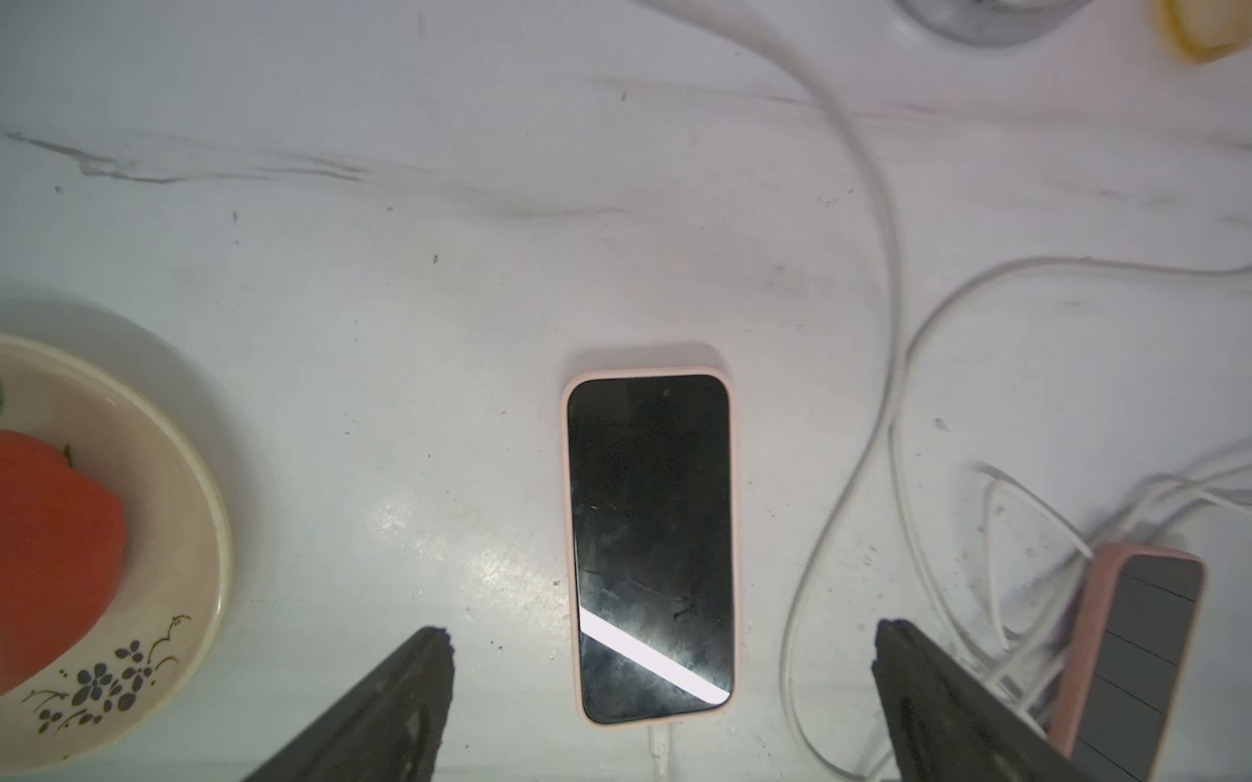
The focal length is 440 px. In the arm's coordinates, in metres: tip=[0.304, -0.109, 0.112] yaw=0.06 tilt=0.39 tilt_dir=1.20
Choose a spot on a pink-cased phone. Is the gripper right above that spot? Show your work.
Pink-cased phone: pixel (658, 370)
Going straight down, the gripper lands at: (603, 487)
Offset right in the picture ≈ 0.024 m
Offset up in the picture ≈ 0.047 m
Picture right, in the arm's axes = (cos(yaw), sin(yaw)) = (cos(0.06), sin(0.06)) = (0.998, 0.060)
Picture up, in the arm's axes = (-sin(yaw), cos(yaw)) = (-0.060, 0.998)
Move = offset right · picture right + offset up · picture up = 0.024 · (0.998, 0.060) + 0.047 · (-0.060, 0.998) = (0.021, 0.048) m
Goal = tip + move = (0.304, -0.109) + (0.021, 0.048) = (0.325, -0.061) m
Length of the move = √(0.021² + 0.048²) = 0.052 m
Lined up (within 0.02 m)? 0.052 ≥ 0.02, so no
